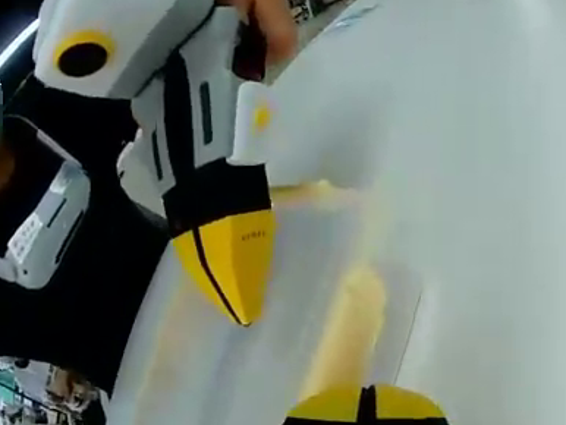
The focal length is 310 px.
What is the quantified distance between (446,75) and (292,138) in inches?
8.29

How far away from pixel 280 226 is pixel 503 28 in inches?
15.65

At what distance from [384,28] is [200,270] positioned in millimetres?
584

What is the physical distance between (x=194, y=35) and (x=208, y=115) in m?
0.040

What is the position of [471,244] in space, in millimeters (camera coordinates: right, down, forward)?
(116, 18, 166)

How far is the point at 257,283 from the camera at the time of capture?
4.88 inches

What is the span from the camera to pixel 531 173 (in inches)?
6.35

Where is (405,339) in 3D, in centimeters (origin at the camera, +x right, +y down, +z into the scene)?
(7.0, 7.5, 16.0)

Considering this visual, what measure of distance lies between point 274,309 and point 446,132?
0.695 feet

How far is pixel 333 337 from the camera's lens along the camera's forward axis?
198 mm

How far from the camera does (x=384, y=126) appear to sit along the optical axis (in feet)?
0.974

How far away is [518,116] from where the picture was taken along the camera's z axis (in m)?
0.196

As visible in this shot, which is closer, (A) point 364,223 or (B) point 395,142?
(A) point 364,223

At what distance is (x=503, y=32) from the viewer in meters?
0.282

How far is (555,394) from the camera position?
0.084 metres

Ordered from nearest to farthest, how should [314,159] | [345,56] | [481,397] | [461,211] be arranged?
[481,397]
[461,211]
[314,159]
[345,56]

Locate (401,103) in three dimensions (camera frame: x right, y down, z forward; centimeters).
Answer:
(12.2, -12.3, 30.7)

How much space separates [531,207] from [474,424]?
5.45 inches

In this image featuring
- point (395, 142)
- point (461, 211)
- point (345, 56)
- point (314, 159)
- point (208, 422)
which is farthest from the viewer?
point (345, 56)

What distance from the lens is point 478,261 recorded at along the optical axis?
0.511 feet

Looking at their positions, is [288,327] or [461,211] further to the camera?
[288,327]

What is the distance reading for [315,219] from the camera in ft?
0.908

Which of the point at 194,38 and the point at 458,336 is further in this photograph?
the point at 458,336
